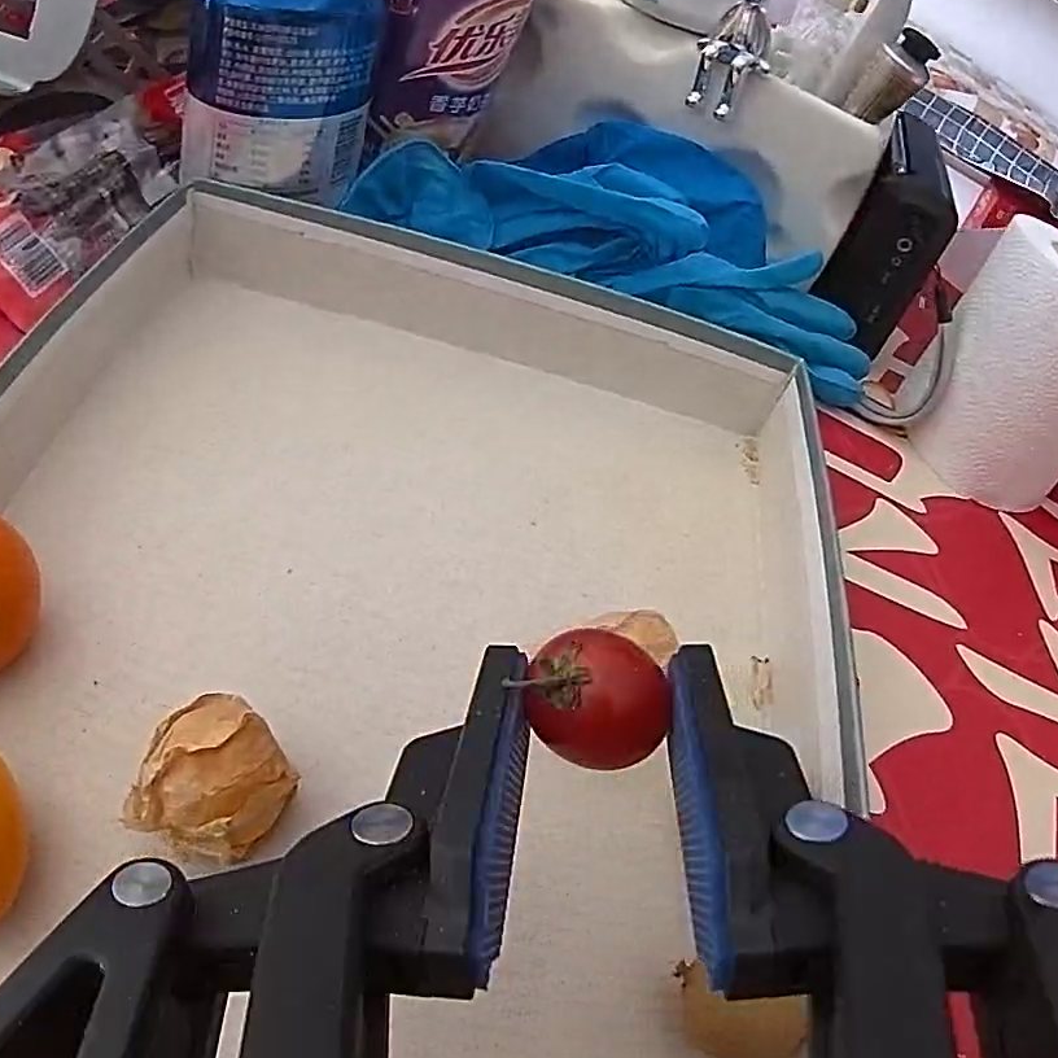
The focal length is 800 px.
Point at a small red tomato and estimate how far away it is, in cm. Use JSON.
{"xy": [602, 699], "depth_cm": 10.6}
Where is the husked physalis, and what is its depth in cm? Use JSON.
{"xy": [213, 777], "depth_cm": 11.7}
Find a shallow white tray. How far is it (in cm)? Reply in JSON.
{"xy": [407, 262], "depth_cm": 23.5}
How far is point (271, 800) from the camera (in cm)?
12.4
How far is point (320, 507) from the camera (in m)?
0.19
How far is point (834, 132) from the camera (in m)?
0.27
